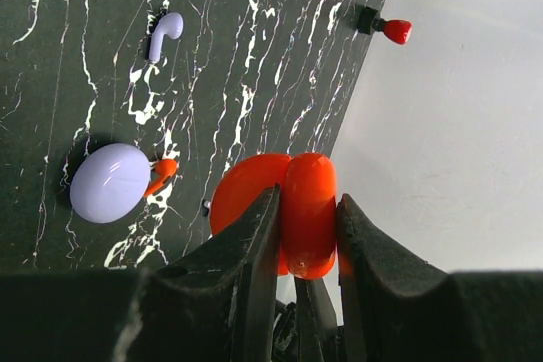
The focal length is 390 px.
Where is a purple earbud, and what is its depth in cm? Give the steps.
Pixel: (170, 25)
Opposite edges: (149, 52), (180, 15)
Size in the image = √((180 − 149)² + (52 − 15)²) = 48 px
Real size ≈ 2.9 cm
Distance = focal length × real size ÷ size in the image = 390 × 2.9 ÷ 48 = 23.6 cm
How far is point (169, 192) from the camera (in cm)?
31.4
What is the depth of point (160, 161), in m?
0.28
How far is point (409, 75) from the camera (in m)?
0.74
